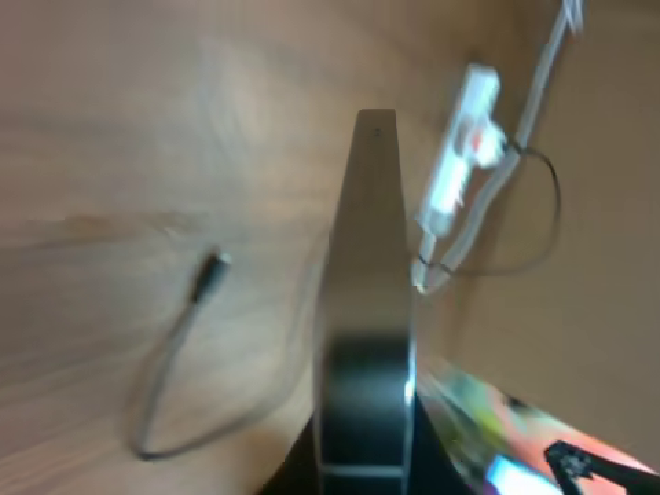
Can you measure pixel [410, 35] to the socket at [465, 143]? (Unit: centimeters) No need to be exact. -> Approximately 17 centimeters
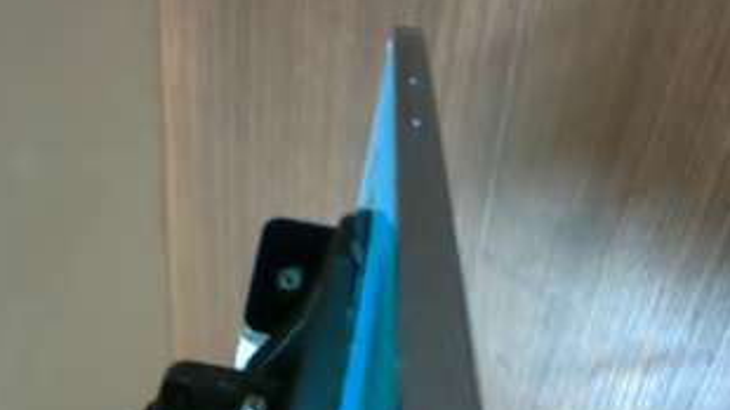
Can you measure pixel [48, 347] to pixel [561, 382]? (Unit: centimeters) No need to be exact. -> Approximately 40 centimeters
